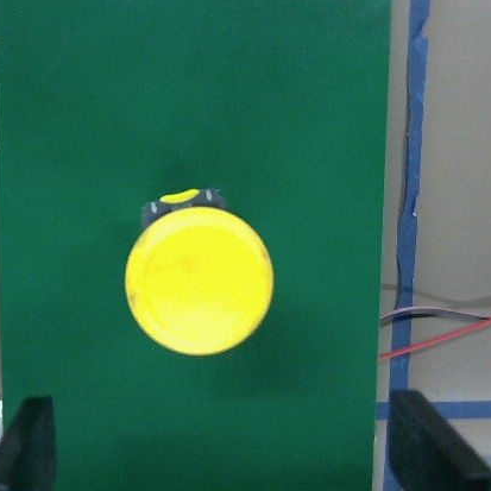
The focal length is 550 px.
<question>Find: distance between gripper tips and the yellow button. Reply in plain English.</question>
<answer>About 41 mm from the yellow button.</answer>
